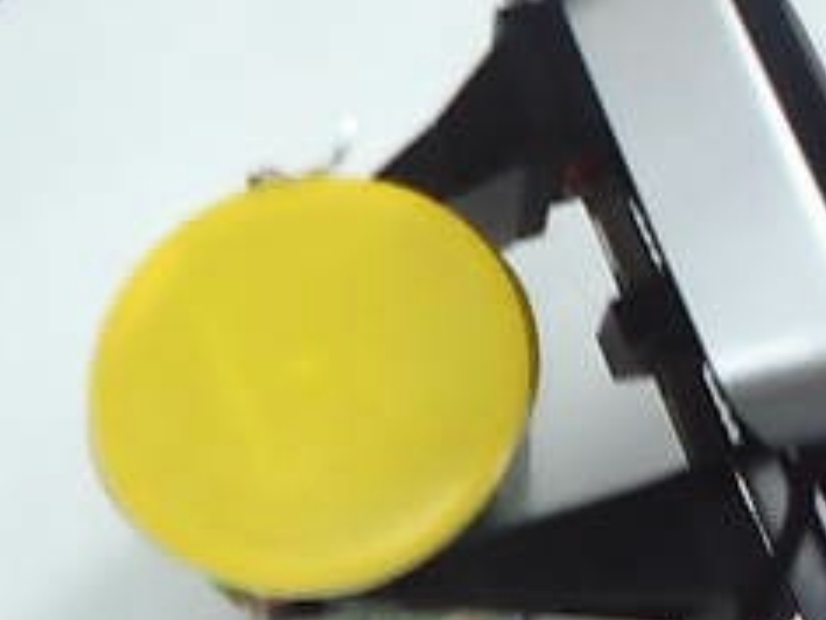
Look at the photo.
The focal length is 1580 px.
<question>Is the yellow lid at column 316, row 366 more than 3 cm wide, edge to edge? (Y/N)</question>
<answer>Y</answer>
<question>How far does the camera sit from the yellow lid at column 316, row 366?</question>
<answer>Depth: 0.260 m.</answer>
